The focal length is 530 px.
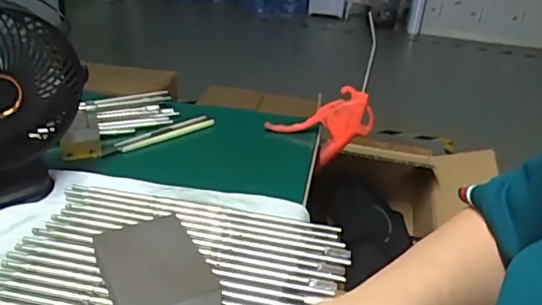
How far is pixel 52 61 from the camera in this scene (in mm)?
516

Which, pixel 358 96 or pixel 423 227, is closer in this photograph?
pixel 358 96

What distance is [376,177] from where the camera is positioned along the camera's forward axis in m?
0.888

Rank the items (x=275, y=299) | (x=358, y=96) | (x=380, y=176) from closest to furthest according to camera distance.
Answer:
1. (x=275, y=299)
2. (x=358, y=96)
3. (x=380, y=176)

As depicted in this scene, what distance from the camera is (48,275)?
412 mm

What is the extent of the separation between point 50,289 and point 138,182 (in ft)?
0.504

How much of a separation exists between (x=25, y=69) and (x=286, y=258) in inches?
11.60

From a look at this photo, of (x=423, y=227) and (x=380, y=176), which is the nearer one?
(x=423, y=227)

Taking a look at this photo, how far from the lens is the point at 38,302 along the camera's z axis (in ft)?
1.266

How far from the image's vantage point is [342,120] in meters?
0.626

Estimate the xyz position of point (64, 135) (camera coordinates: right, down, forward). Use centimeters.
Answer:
(-22.7, -1.8, 57.4)

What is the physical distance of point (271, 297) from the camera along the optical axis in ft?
1.311

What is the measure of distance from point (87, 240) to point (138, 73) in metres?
1.279

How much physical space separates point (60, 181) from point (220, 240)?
0.654ft

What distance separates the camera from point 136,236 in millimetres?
421

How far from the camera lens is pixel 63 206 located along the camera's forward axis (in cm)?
49.8

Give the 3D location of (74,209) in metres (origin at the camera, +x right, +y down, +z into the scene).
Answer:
(-0.185, 0.054, 0.494)

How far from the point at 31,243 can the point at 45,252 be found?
0.021 metres

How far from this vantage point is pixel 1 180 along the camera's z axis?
0.497 m

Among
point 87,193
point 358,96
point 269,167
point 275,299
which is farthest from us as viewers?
point 269,167

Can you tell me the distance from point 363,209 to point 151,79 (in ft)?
3.398

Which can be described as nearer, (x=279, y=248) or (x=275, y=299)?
(x=275, y=299)

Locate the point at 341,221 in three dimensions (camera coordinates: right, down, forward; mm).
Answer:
(113, 111, 851)
